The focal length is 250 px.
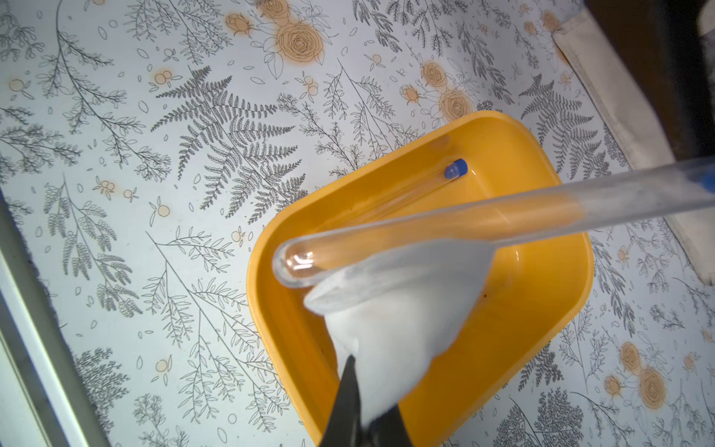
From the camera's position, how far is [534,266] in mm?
242

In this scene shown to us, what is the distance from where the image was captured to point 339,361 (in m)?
0.089

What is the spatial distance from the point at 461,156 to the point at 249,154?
19.9 cm

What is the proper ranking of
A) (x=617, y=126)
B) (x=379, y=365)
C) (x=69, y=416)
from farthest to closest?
(x=617, y=126) > (x=69, y=416) > (x=379, y=365)

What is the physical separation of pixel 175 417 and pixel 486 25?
0.467 metres

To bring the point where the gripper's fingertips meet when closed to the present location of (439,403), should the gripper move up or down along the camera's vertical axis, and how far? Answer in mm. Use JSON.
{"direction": "down", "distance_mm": 63}

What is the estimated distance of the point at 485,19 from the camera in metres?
0.301

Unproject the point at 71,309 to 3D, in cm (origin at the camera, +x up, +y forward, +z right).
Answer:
(-5.4, 17.4, -20.2)

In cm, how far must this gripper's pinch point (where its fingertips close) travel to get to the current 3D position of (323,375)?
11.8

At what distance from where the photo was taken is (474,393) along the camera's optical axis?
165 mm

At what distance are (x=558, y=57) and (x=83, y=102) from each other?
1.626ft

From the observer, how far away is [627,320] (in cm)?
28.2

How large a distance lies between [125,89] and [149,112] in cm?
2.5

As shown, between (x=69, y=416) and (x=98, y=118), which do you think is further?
(x=98, y=118)

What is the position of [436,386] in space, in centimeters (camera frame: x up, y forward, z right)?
(-11.3, 18.8, 5.7)

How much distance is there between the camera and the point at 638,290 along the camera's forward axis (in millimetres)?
292

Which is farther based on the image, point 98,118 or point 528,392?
point 528,392

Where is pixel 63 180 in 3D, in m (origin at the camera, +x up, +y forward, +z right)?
(0.031, 0.184, -0.219)

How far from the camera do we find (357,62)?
25.3 centimetres

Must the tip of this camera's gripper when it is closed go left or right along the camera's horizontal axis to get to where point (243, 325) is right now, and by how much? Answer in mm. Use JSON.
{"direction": "left", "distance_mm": 93}

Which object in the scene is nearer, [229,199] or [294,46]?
[229,199]

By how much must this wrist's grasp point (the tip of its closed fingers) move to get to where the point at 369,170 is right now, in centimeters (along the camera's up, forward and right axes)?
(8.5, 7.1, 0.5)

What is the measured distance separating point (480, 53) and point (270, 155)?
0.263 m

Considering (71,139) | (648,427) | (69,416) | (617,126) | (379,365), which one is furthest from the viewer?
(617,126)

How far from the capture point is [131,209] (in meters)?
0.191

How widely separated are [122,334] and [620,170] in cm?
53.2

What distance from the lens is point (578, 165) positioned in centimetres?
29.9
